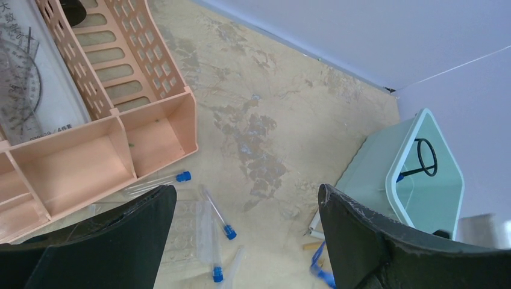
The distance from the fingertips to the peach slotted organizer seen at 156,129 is 23.8 centimetres.
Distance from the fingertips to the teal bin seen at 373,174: 36.7 centimetres.
